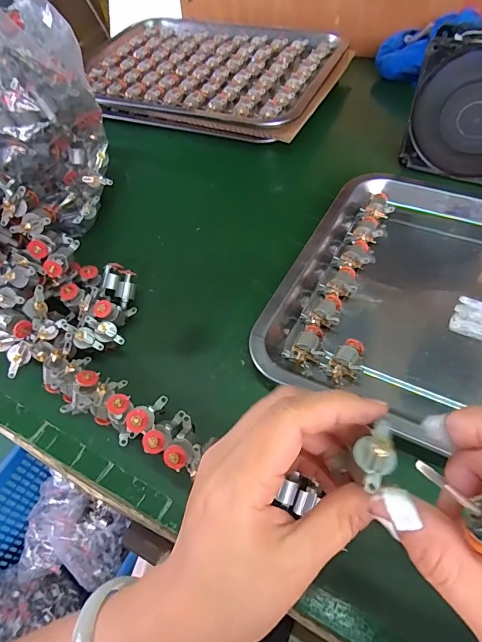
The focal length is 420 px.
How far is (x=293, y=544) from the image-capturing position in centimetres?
16.4

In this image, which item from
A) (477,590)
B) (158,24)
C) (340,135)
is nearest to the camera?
(477,590)

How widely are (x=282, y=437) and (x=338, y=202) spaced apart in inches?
11.71

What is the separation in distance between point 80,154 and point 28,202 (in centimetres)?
9.4

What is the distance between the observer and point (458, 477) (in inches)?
6.46

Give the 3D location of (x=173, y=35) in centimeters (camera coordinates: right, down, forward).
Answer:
(-10.4, -43.9, 64.2)

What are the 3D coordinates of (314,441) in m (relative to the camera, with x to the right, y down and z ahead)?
(0.034, 0.056, 0.194)

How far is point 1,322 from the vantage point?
308mm

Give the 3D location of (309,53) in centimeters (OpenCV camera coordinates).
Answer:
(9.2, -36.0, 56.2)

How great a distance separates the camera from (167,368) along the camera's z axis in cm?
32.3

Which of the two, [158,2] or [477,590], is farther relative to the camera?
[158,2]

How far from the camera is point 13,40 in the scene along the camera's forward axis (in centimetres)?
28.0

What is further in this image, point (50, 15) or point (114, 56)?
point (114, 56)

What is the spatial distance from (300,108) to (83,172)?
0.827 feet

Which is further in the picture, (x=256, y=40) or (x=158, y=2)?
(x=158, y=2)

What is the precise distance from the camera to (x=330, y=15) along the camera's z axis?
0.61 meters

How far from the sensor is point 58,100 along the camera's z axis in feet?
1.08

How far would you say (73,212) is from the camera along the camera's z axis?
410mm

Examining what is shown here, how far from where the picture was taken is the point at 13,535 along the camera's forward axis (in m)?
0.90

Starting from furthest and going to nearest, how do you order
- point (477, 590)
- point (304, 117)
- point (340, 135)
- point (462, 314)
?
point (340, 135), point (304, 117), point (462, 314), point (477, 590)

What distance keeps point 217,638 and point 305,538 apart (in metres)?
0.05

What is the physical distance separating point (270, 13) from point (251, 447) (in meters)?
0.71

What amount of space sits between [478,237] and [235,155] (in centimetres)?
30.1
